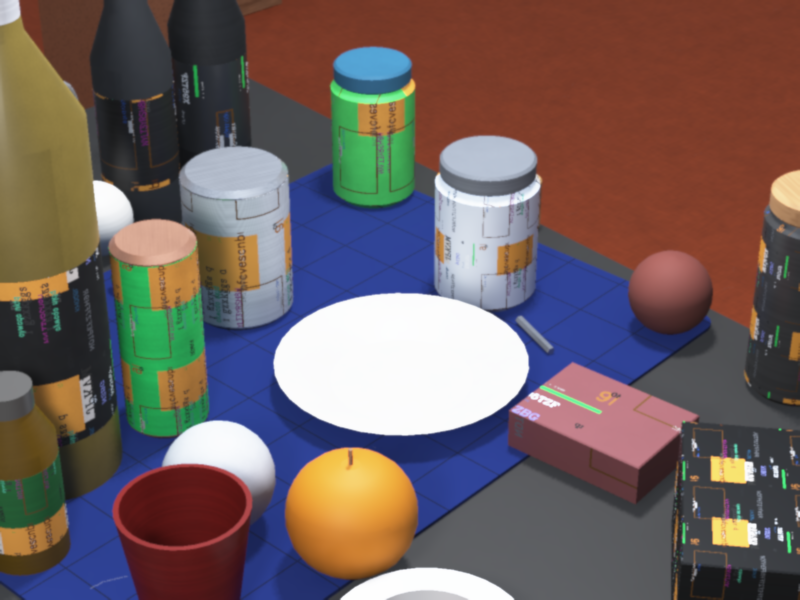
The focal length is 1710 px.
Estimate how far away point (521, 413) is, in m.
1.06
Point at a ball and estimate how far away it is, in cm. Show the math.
Location: (670, 292)
Edge pixels: (628, 293), (712, 293)
Size in the image = 712 - 628 = 84 px
Physical size ≈ 5.7 cm
Distance from the camera = focal length · physical size / size in the image = 1710 · 5.7 / 84 = 116.0 cm
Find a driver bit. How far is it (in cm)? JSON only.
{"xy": [535, 335], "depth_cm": 118.0}
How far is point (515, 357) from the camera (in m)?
1.14
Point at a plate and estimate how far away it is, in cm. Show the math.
Location: (401, 364)
Edge pixels: (274, 364), (527, 364)
Size in the image = 527 - 274 = 253 px
Physical size ≈ 16.6 cm
Distance from the camera = focal length · physical size / size in the image = 1710 · 16.6 / 253 = 112.2 cm
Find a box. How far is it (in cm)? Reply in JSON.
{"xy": [600, 431], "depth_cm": 104.5}
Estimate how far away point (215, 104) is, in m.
1.32
